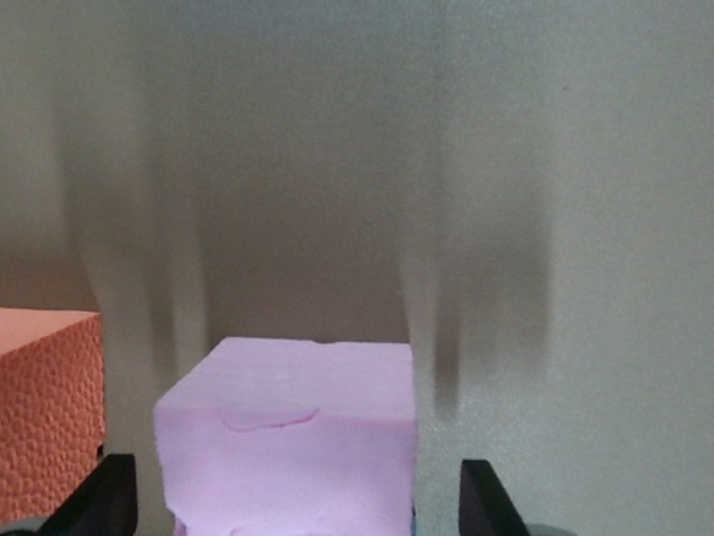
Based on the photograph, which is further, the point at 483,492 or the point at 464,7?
the point at 464,7

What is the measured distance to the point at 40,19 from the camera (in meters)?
0.172

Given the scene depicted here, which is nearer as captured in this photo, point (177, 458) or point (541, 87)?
point (177, 458)

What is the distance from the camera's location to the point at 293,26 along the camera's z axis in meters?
0.166

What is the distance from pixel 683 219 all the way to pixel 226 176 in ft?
0.454

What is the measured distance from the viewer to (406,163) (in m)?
0.170

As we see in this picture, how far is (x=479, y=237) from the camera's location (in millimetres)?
171

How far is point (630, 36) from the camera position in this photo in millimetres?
159

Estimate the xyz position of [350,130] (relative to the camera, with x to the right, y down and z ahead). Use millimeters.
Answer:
(-2, -42, 170)

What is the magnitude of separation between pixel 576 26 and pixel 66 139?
16.1cm

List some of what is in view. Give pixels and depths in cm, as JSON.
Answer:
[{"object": "pink foam cube", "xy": [292, 490], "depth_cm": 12.5}]

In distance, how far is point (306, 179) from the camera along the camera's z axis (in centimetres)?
17.3

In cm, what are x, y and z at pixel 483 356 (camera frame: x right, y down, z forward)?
(4.0, 2.8, 17.7)

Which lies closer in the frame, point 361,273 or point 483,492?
point 483,492

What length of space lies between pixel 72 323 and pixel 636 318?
176 mm

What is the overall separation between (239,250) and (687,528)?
0.558 ft

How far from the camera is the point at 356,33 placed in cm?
16.5

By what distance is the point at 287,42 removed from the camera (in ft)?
0.548
